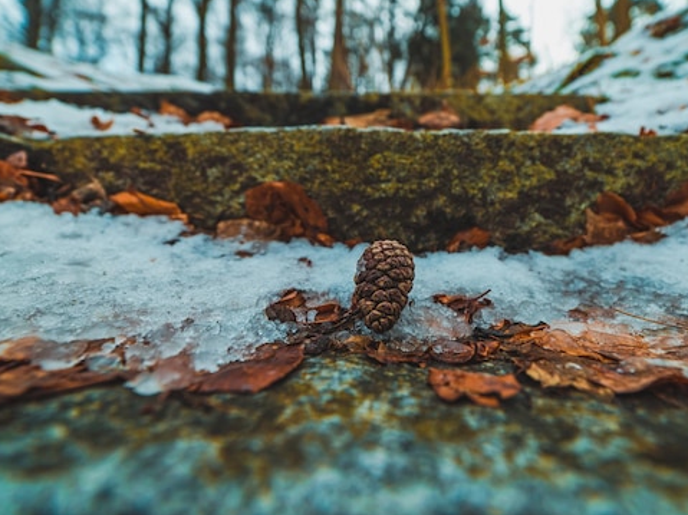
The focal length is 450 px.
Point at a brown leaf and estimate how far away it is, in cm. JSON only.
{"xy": [253, 370], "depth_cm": 24.8}
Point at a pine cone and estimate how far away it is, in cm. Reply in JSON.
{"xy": [382, 284], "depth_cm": 32.0}
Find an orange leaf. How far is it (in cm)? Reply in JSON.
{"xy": [473, 386], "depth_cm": 23.8}
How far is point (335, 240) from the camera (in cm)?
46.7
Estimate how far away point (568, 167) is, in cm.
46.4
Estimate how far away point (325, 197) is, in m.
0.462
